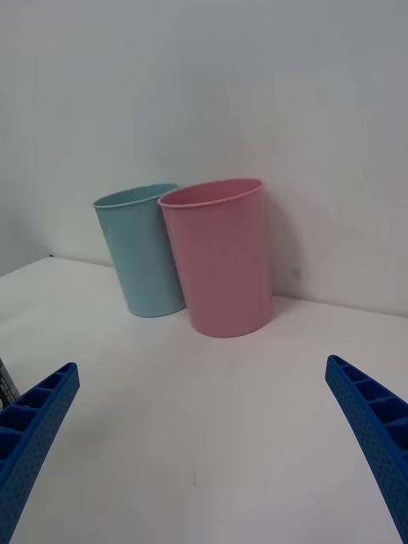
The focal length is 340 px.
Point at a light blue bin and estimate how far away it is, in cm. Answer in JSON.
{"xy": [140, 250], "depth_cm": 57.9}
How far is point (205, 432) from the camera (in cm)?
38.3
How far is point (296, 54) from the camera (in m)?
0.45
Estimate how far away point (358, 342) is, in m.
0.47
